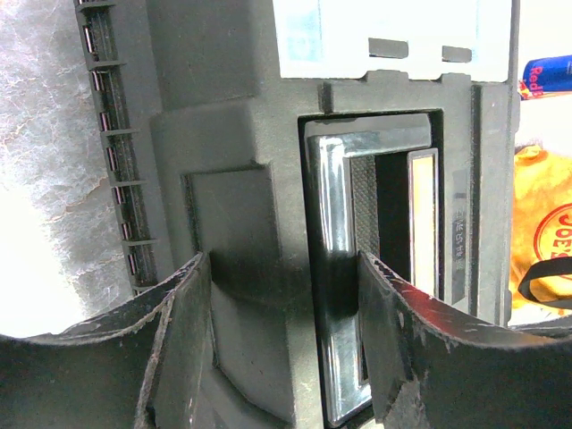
point [197, 267] depth from viewpoint: 12.3 cm.
range point [61, 250] to point [140, 273]: 11.9 cm.
depth order point [61, 250] vs point [294, 27] - farther: Point [61, 250].
range to point [192, 187]: 13.9 cm.
point [236, 28] depth value: 10.5 cm.
point [140, 273] vs point [172, 88] nearer: Point [172, 88].
